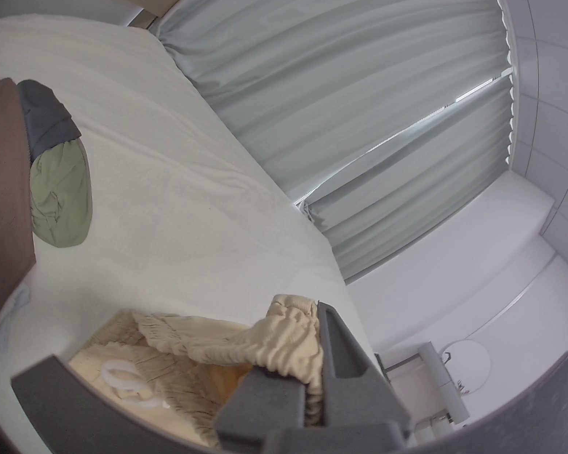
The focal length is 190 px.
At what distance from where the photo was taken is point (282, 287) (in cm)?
58.2

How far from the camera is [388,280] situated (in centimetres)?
194.5

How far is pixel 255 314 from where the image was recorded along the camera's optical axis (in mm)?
413

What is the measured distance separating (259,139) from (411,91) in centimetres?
106.1

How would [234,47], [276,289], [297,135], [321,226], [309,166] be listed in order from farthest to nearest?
[321,226] > [309,166] > [297,135] > [234,47] > [276,289]

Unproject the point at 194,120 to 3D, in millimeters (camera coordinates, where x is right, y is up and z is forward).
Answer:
(-361, 401, 639)

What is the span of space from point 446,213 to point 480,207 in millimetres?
534

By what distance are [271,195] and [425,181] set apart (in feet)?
4.54

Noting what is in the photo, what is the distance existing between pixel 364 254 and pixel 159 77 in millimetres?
2063

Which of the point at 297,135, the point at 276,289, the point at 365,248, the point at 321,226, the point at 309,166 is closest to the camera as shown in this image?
the point at 276,289

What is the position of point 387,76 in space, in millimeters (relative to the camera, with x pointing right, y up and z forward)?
(608, 909, 821)

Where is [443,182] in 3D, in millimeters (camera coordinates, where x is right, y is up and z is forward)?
(1512, 397, 1377)

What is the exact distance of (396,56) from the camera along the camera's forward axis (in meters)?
0.73

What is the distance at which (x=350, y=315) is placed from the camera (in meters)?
1.02

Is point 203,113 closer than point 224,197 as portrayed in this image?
No

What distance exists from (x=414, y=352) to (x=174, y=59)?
3.21m

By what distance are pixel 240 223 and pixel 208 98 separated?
797 millimetres

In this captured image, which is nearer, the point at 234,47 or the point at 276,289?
the point at 276,289

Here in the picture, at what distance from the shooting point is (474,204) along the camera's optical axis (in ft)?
5.14

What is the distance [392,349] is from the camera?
1752mm

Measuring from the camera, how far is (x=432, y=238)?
179.2cm

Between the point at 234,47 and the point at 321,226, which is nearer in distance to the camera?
the point at 234,47

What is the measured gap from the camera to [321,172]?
4.114 ft
